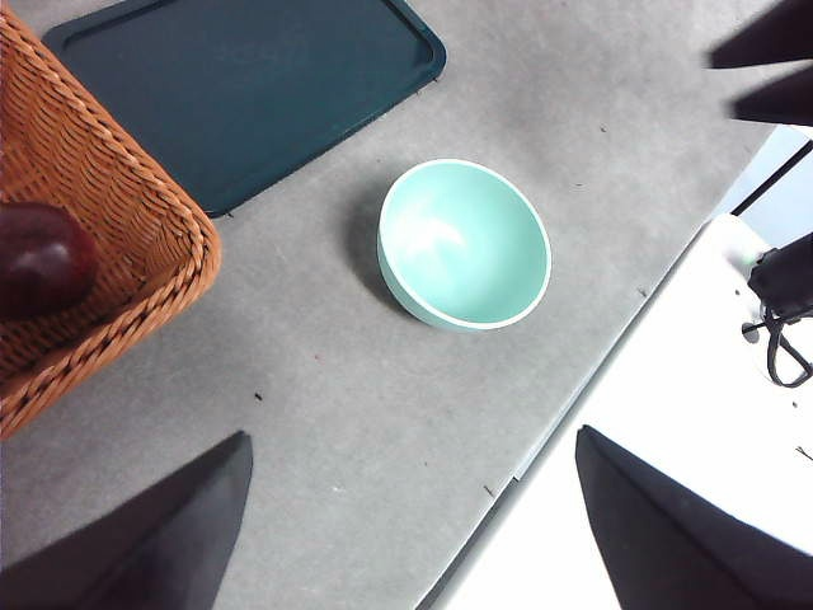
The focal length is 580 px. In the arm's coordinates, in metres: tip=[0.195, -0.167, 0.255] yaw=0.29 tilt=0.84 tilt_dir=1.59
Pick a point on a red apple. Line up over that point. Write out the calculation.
Red apple: at (48, 261)
Going straight down, the gripper lands at: (301, 530)
Gap right in the image ≈ -0.138 m
Gap up in the image ≈ 0.115 m
Image right, in the arm's axes = (cos(yaw), sin(yaw)) = (cos(0.29), sin(0.29)) = (0.958, 0.286)
Image up, in the arm's axes = (-sin(yaw), cos(yaw)) = (-0.286, 0.958)
Move = gap right × image right + gap up × image up = -0.138 × (0.958, 0.286) + 0.115 × (-0.286, 0.958) = (-0.165, 0.071) m
Goal = tip + move = (0.195, -0.167) + (-0.165, 0.071) = (0.030, -0.096) m
Distance to move = √((-0.165)² + 0.071²) = 0.180 m
Lined up before the move (within 0.02 m)? 0.180 ≥ 0.02, so no
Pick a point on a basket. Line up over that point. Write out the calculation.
Basket: at (69, 158)
Going straight down, the gripper lands at: (301, 530)
Gap right in the image ≈ -0.149 m
Gap up in the image ≈ 0.189 m
Image right, in the arm's axes = (cos(yaw), sin(yaw)) = (cos(0.29), sin(0.29)) = (0.958, 0.286)
Image up, in the arm's axes = (-sin(yaw), cos(yaw)) = (-0.286, 0.958)
Move = gap right × image right + gap up × image up = -0.149 × (0.958, 0.286) + 0.189 × (-0.286, 0.958) = (-0.197, 0.138) m
Goal = tip + move = (0.195, -0.167) + (-0.197, 0.138) = (-0.002, -0.029) m
Distance to move = √((-0.197)² + 0.138²) = 0.241 m
Lined up before the move (within 0.02 m)? 0.241 ≥ 0.02, so no
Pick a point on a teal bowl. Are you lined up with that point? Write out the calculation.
Teal bowl: at (464, 247)
Going straight down, the gripper lands at: (301, 530)
Gap right in the image ≈ 0.104 m
Gap up in the image ≈ 0.199 m
Image right, in the arm's axes = (cos(yaw), sin(yaw)) = (cos(0.29), sin(0.29)) = (0.958, 0.286)
Image up, in the arm's axes = (-sin(yaw), cos(yaw)) = (-0.286, 0.958)
Move = gap right × image right + gap up × image up = 0.104 × (0.958, 0.286) + 0.199 × (-0.286, 0.958) = (0.043, 0.220) m
Goal = tip + move = (0.195, -0.167) + (0.043, 0.220) = (0.238, 0.053) m
Distance to move = √(0.043² + 0.220²) = 0.224 m
Lined up (within 0.02 m)? 0.224 ≥ 0.02, so no
